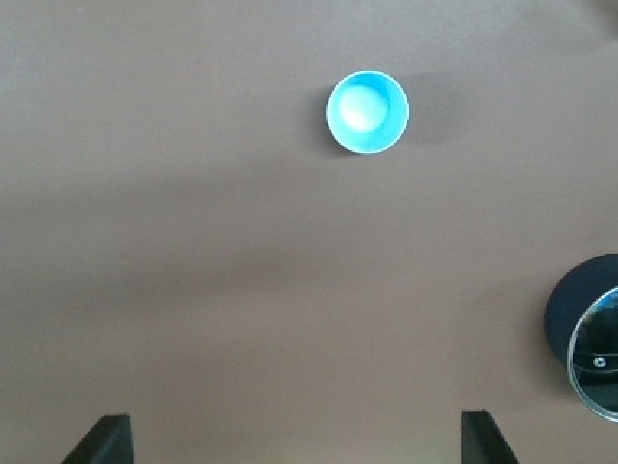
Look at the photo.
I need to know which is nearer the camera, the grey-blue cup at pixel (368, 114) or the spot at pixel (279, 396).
The grey-blue cup at pixel (368, 114) is nearer the lens.
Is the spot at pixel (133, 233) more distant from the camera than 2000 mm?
no
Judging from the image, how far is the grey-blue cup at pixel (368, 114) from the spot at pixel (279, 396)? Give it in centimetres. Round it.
The distance is about 36 cm.
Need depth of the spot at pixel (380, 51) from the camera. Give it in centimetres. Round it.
It's 58 cm away.
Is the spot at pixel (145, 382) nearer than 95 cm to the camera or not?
yes
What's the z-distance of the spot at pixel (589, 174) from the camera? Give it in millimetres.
Somewhere near 601 mm.
